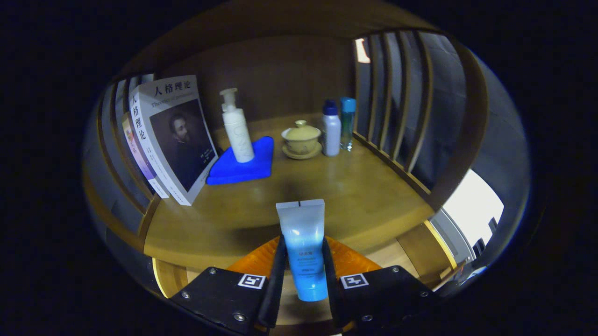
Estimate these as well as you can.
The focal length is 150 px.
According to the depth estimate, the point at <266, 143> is 365 mm from the camera.
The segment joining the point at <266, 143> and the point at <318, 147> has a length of 133 mm.
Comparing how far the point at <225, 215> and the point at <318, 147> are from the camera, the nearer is the point at <225, 215>.
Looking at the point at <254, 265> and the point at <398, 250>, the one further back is the point at <398, 250>.
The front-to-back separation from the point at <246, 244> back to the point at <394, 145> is 96 mm.
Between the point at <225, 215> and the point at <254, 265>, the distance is 153 mm.
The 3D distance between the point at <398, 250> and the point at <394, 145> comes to 248 mm.
